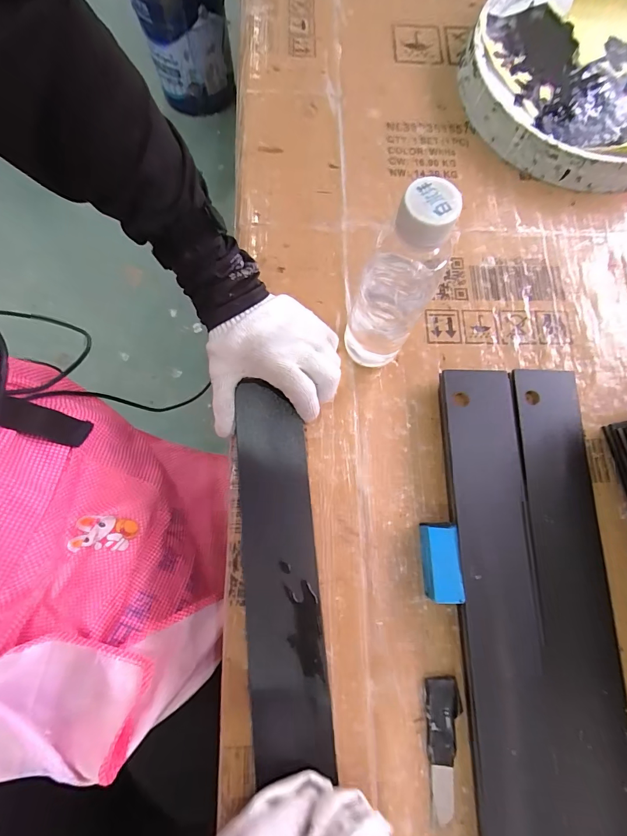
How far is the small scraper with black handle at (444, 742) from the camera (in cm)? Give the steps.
Edges: (443, 675), (443, 826)
Physical size ~ 11.9 cm
Apparent size = 826 - 675 = 151 px
Focal length ~ 380 px
Distance = focal length * physical size / apparent size = 380 * 11.9 / 151 = 29.9 cm
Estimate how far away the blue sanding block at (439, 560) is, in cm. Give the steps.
Edges: (436, 525), (446, 605)
Physical size ~ 6.8 cm
Apparent size = sqrt((446 - 436)**2 + (605 - 525)**2) = 81 px
Distance = focal length * physical size / apparent size = 380 * 6.8 / 81 = 31.9 cm
